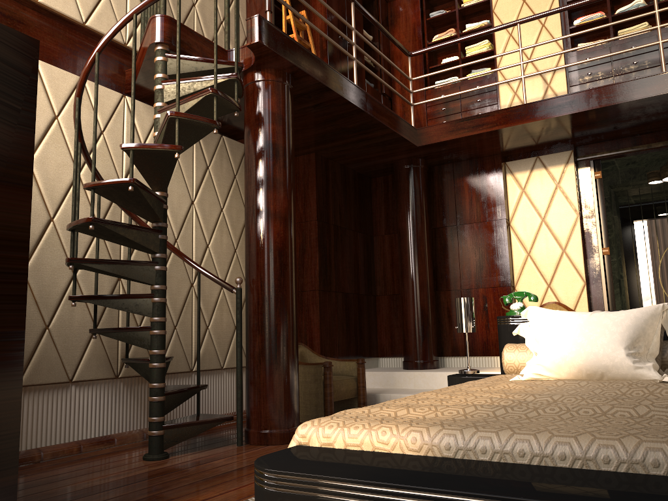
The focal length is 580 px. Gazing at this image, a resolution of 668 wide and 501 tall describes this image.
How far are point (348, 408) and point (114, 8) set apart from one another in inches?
124

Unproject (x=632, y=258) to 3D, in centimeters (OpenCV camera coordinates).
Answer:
(333, 8, 645)

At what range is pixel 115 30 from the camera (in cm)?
281

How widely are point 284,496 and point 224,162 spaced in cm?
363

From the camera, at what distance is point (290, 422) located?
3.25 m

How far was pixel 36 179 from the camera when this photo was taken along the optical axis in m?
3.12

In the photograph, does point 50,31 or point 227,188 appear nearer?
point 50,31

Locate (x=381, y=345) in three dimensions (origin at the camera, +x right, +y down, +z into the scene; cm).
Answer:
(47, 94, 572)

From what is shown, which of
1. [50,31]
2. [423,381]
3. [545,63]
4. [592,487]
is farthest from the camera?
[545,63]

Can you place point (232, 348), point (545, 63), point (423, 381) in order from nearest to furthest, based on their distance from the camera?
point (232, 348) < point (423, 381) < point (545, 63)

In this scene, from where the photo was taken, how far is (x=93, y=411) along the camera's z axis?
3.28 meters

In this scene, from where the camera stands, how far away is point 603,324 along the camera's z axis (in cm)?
214

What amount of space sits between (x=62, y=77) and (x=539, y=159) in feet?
12.8

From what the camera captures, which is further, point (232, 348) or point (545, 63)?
point (545, 63)

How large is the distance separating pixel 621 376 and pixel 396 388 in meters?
2.96

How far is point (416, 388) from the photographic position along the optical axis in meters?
4.80

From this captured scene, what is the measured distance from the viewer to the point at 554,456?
1.06 m

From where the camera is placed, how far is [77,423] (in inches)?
125

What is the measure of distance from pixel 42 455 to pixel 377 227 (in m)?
3.75

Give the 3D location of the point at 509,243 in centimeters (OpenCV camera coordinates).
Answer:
(158, -6, 522)

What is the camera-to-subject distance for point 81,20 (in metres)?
3.46

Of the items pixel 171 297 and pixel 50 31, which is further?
pixel 171 297

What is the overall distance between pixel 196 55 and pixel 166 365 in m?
1.78
